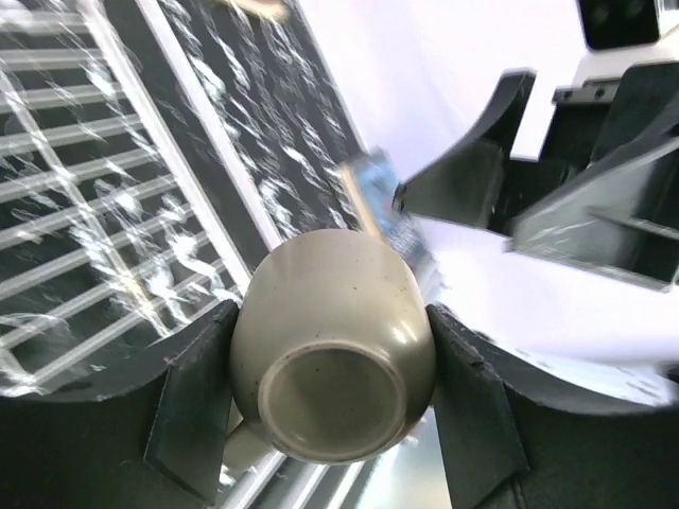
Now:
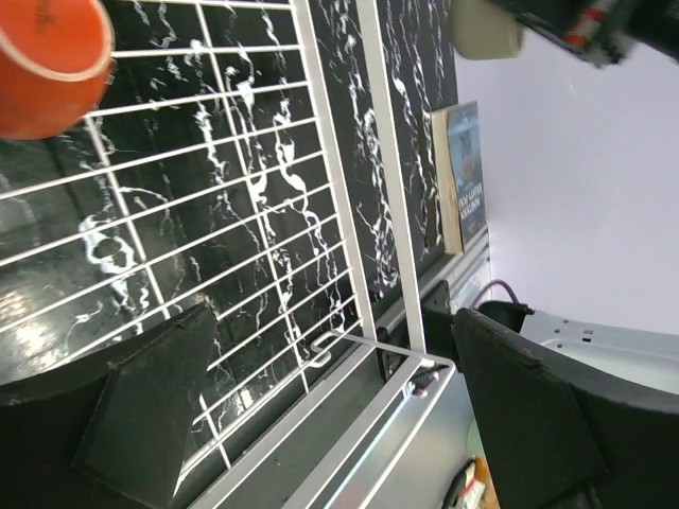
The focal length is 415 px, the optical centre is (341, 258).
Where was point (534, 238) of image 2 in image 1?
[477, 255]
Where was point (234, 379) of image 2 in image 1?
hidden
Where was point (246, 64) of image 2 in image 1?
[118, 173]
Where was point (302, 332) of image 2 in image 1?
hidden
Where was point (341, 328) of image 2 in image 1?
hidden
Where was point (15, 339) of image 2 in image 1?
out of view
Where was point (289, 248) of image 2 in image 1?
hidden
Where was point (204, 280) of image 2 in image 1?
hidden
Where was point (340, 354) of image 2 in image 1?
hidden
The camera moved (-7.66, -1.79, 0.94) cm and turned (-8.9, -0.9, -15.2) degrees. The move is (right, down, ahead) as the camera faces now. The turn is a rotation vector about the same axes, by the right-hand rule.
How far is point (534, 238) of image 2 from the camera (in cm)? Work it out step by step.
Same point in image 1: (477, 255)
Lens distortion: small
Corrected for the turn = (477, 255) rotated by (8.9, 0.9, 15.2) degrees = (490, 228)
Disparity in x = 490 - 534 = -44 px
Pixels from centre = 490 - 341 = 149 px
Depth = (focal length * move right - pixels from centre * move ahead) / disparity = (415 * (-7.66) - 149 * 0.94) / (-44) = (-3178.9 - 140.06) / (-44) = -3318.96 / (-44) = 75.4 cm
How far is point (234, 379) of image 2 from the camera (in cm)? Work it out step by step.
Same point in image 1: hidden, so can't triangulate
Depth: about 33.7 cm
